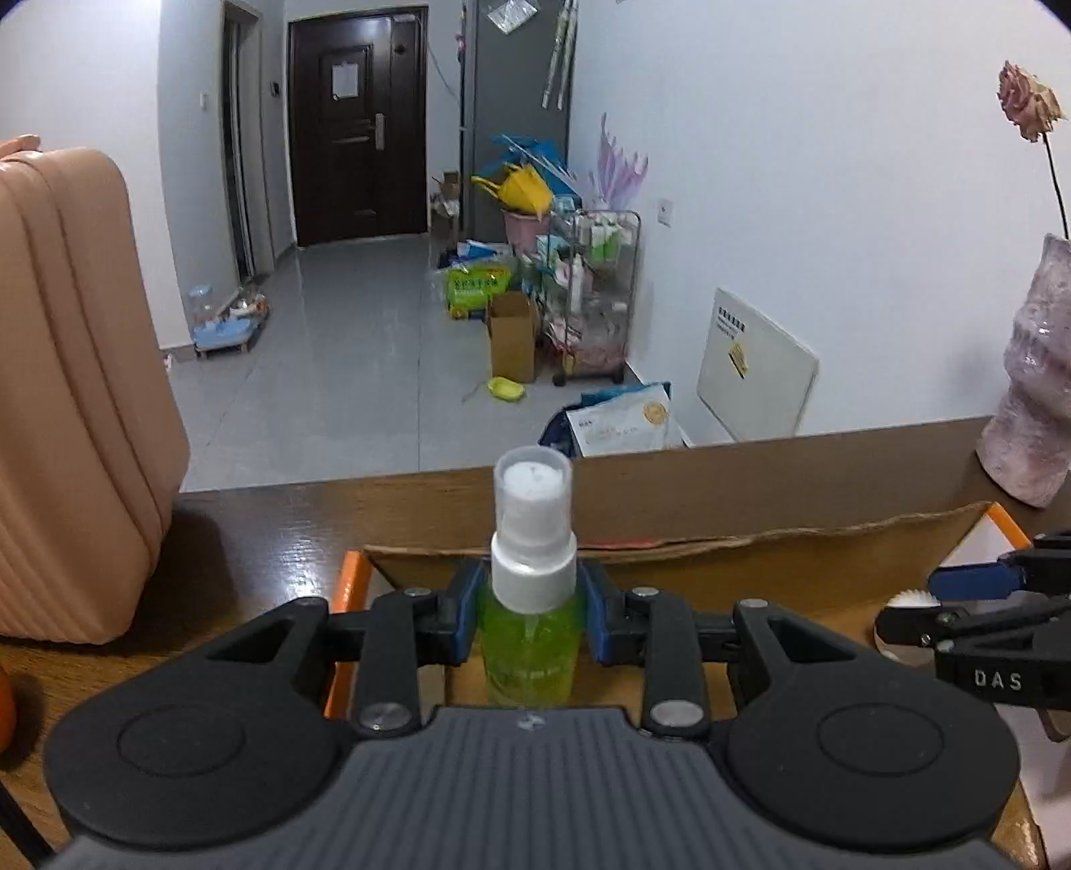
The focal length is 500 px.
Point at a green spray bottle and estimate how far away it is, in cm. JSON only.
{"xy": [529, 602], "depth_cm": 11.5}
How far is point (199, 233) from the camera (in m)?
2.048
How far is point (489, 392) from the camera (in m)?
1.890
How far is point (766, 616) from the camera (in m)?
0.086
